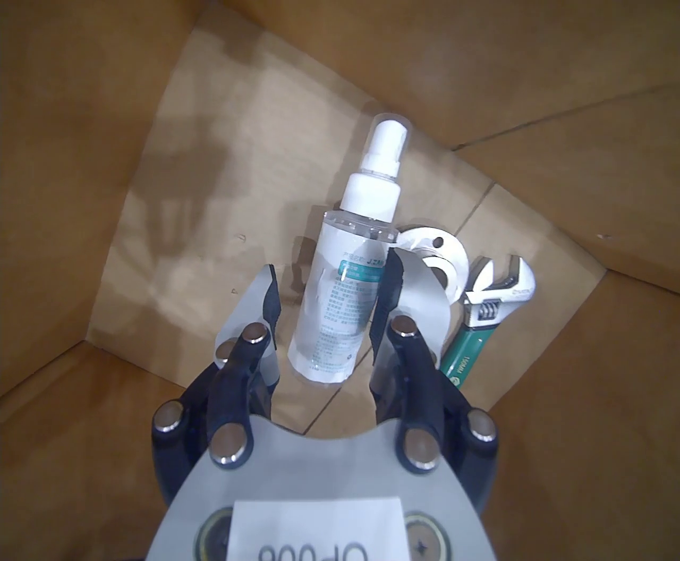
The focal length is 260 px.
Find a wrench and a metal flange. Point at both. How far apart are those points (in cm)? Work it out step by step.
Wrench: at (490, 304), depth ≈ 15.2 cm
Metal flange: at (448, 253), depth ≈ 14.4 cm
Gap across the image ≈ 4.3 cm
Depth gap = 15.2 - 14.4 = 0.8 cm
Total distance = sqrt(gap across the image^2 + depth gap^2) = sqrt(4.3^2 + 0.8^2) = 4.4 cm
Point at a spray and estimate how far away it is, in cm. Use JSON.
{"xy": [341, 307], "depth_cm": 12.6}
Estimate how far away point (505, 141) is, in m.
0.099
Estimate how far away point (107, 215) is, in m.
0.133
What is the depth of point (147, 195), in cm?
13.9
